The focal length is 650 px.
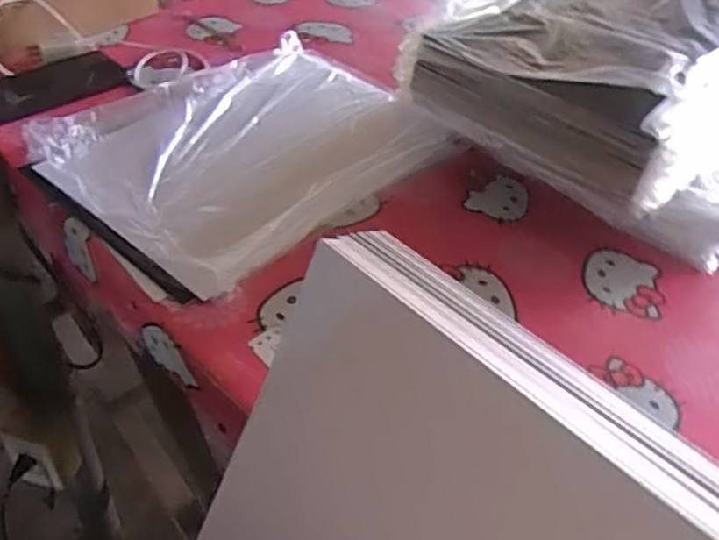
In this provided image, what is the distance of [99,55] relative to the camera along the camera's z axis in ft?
2.652

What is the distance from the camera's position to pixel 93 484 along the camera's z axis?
113.1 centimetres

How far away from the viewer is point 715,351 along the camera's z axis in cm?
54.7

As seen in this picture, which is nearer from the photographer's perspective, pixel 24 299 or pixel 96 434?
pixel 24 299

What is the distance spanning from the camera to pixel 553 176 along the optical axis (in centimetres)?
60.8

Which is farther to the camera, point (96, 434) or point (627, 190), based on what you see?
point (96, 434)

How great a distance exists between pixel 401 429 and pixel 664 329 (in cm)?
29.0

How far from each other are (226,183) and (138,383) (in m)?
0.594

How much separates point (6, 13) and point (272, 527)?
2.193 ft

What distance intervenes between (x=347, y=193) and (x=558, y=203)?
0.728 ft

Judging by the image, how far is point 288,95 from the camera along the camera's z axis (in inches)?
30.40

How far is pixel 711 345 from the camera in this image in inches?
21.63

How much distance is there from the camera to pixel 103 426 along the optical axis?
1.119 m

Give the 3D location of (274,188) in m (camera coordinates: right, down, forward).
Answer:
(-0.084, -0.082, 0.645)

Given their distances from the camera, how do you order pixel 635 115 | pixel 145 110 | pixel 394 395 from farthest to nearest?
pixel 145 110 → pixel 635 115 → pixel 394 395

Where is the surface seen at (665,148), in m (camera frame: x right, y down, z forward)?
(0.252, -0.100, 0.534)

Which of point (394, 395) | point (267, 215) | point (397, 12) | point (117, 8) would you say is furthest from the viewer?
point (397, 12)

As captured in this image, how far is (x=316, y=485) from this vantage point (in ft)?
1.346

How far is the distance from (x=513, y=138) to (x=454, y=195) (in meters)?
0.084

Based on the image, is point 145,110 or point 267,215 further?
point 145,110

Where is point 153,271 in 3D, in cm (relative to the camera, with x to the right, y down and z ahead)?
(-17.5, 0.1, 55.1)

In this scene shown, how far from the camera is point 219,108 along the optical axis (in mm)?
730

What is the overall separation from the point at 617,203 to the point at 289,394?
35.0cm
